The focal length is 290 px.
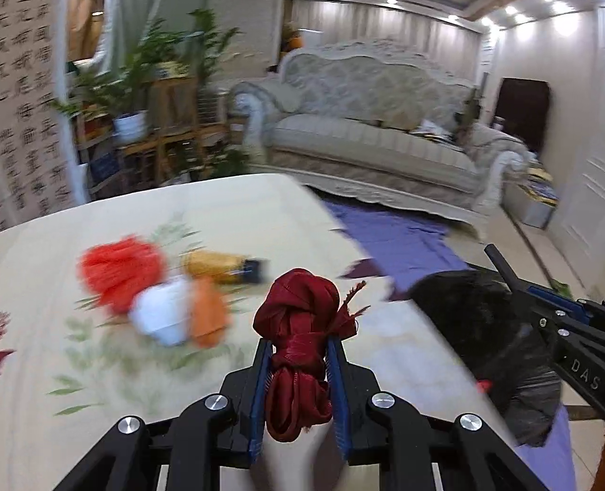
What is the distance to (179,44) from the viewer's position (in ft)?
3.434

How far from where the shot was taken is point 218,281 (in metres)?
0.242

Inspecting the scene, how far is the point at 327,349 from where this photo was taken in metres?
0.105

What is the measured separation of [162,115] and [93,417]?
1.335 meters

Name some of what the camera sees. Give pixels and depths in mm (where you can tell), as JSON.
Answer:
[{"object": "red-orange ball", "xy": [121, 271], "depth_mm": 178}, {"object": "floral tablecloth", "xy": [33, 288]}, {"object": "yellow bottle", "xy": [223, 267], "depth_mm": 230}, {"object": "orange scrap", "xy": [207, 314], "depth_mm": 190}, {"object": "white wad", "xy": [164, 312], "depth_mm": 168}]

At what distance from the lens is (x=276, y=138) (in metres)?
1.629

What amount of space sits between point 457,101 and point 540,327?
227.0 centimetres

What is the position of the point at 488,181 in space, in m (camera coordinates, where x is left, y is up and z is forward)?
(-1.094, 0.403, 1.437)

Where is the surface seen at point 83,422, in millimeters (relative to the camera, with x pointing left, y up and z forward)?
(141, -108, 119)

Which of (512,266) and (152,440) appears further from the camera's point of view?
(512,266)

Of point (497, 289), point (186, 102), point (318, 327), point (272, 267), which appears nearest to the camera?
point (318, 327)

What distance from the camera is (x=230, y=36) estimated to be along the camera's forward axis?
131.0cm

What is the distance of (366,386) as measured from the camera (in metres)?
0.082

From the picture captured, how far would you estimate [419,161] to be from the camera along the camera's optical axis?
148.5 cm

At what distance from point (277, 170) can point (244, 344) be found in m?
1.636

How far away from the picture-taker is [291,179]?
440 mm

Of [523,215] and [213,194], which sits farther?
[523,215]

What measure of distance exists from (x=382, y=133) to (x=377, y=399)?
167.9cm
